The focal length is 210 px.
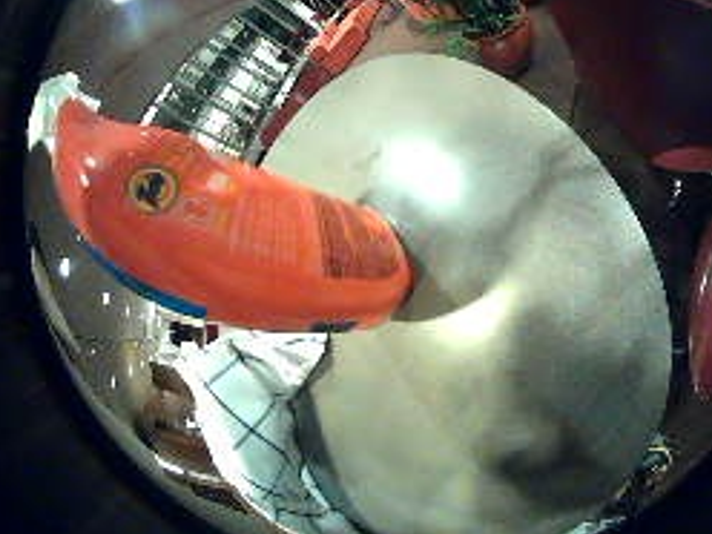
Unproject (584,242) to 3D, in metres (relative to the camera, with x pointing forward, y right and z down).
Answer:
(0.060, 0.094, -0.001)

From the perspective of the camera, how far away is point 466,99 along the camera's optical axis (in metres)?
0.105

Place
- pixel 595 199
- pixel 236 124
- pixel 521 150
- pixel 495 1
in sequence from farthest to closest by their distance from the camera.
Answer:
pixel 236 124 > pixel 495 1 > pixel 521 150 > pixel 595 199

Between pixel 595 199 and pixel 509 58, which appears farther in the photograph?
pixel 509 58

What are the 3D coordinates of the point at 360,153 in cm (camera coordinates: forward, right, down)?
(19.9, 0.0, -11.1)

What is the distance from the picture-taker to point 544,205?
73mm

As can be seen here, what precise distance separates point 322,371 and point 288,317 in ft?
0.458

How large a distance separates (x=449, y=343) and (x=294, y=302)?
8.0cm

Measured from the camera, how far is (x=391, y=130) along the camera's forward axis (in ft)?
0.542

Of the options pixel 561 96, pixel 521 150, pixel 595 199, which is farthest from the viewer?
pixel 561 96

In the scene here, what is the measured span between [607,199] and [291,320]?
142 mm

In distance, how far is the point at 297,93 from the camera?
0.711 m

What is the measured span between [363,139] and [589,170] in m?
0.203

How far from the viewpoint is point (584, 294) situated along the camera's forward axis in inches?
2.39

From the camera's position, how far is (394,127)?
16.3 centimetres

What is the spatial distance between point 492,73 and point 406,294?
0.165m

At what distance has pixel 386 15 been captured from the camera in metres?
2.082

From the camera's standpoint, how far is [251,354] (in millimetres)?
210

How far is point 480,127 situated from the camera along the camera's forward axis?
0.321 feet

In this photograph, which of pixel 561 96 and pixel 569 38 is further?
pixel 561 96

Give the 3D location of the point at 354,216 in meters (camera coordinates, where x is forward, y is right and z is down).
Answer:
(0.124, -0.001, -0.028)

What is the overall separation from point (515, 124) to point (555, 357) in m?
0.125

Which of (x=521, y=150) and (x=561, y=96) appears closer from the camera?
(x=521, y=150)
